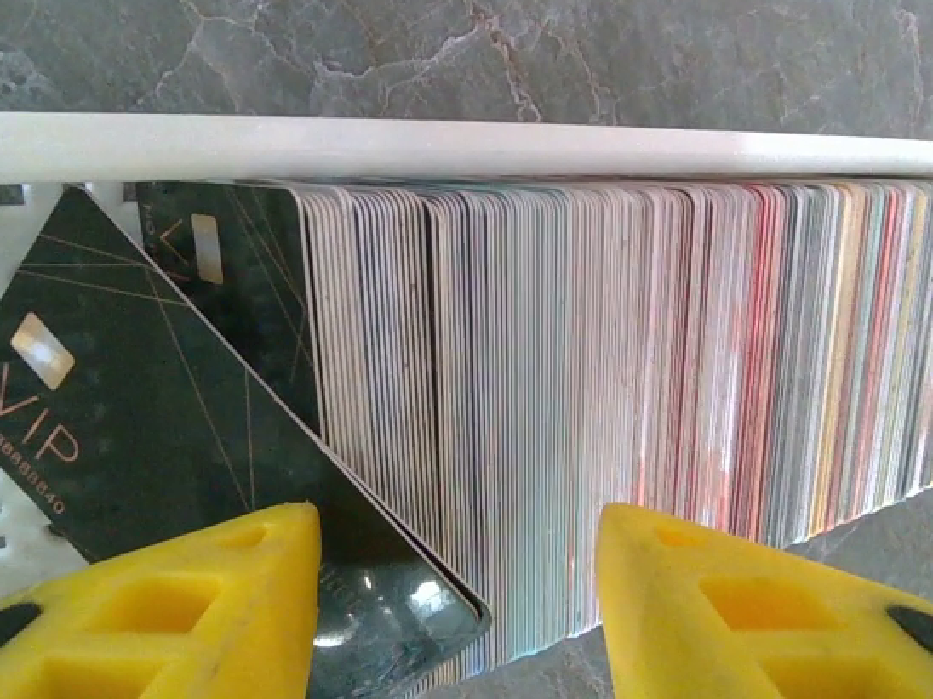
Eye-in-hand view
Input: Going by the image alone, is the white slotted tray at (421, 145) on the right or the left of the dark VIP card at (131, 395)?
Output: right
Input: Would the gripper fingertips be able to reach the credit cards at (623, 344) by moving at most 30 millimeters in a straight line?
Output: no
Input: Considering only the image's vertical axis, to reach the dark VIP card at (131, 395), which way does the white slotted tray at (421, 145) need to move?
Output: down
